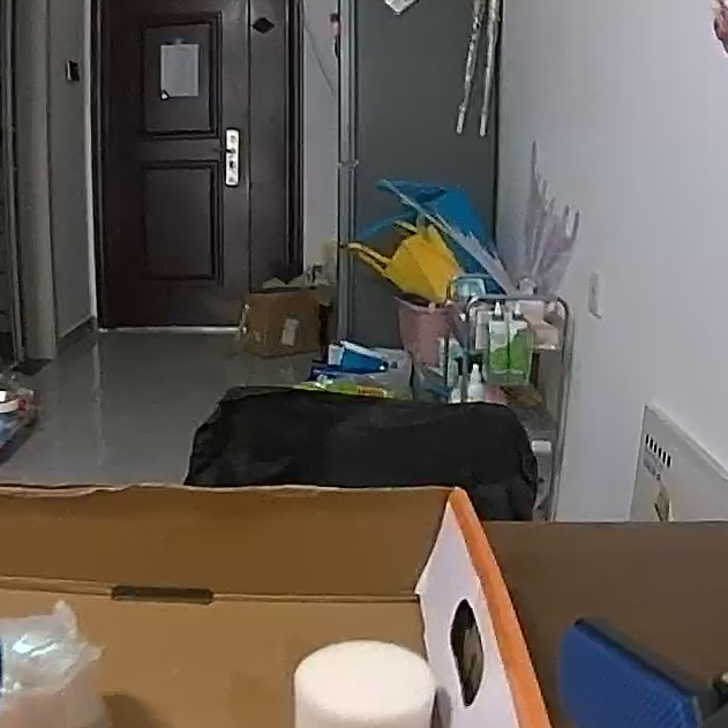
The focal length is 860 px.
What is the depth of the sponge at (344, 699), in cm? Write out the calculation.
Physical span ≈ 5.8 cm
Edge pixels: (294, 699), (434, 699)
Span in pixels = 434 - 294 = 140 px
Depth = focal length · physical span / span in pixels = 860 · 5.8 / 140 = 35.6 cm
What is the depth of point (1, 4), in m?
3.466
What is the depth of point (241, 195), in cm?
471.0
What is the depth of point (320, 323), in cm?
433.0
